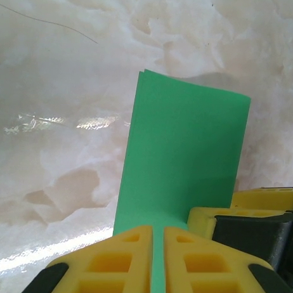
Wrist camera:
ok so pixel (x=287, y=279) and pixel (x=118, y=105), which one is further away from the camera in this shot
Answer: pixel (x=118, y=105)
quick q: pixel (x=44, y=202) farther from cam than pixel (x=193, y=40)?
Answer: no
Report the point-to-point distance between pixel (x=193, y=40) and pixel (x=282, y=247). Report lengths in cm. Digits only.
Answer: 13.9
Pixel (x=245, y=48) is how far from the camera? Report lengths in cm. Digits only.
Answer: 20.2
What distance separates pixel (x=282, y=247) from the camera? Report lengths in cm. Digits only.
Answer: 11.3
